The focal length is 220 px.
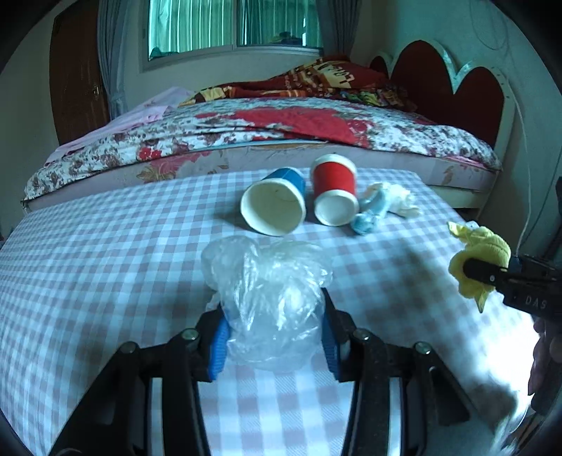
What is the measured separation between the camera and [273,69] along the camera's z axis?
134.1 centimetres

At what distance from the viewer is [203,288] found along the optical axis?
0.197m

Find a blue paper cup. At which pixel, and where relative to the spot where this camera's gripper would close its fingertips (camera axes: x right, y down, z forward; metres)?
(276,202), offset (0.002, -0.076, 0.102)

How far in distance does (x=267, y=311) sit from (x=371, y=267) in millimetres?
160

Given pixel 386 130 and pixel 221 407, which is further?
pixel 386 130

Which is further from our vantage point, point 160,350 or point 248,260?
point 248,260

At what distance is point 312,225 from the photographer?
266mm

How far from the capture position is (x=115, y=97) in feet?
3.589

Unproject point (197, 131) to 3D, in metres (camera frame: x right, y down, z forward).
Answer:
(-0.164, -0.230, 0.394)

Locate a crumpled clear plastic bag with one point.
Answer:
(267, 295)

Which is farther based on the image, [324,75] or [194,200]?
[324,75]

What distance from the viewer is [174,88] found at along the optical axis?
1.167m

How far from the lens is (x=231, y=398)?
0.399 feet

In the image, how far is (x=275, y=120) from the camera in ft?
1.387

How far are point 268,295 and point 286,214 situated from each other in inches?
5.92

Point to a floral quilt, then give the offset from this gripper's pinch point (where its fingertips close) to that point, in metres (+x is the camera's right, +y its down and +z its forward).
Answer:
(246, 130), offset (-0.059, -0.264, 0.278)

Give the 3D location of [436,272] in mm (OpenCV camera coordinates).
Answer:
(190, 38, 199)

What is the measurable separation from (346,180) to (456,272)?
0.166 metres

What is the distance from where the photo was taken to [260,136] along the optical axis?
418 mm

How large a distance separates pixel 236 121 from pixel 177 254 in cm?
32.7

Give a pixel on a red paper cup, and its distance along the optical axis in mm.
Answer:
(334,189), 233 mm
